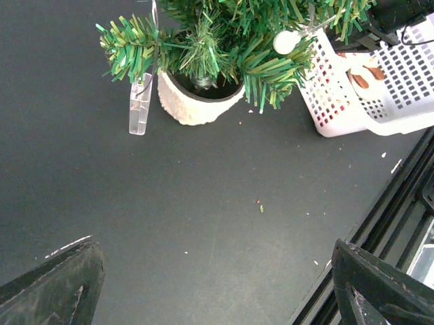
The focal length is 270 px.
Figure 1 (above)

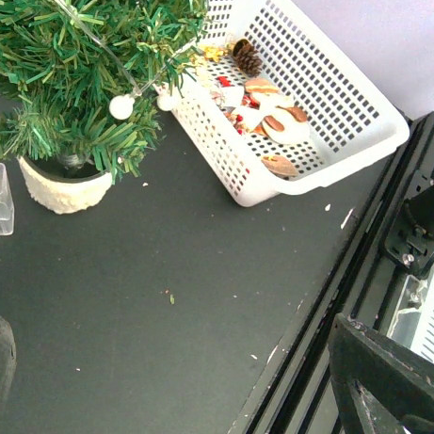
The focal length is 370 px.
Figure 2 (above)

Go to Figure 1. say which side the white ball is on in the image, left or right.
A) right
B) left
A)
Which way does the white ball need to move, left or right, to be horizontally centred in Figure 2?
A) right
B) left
A)
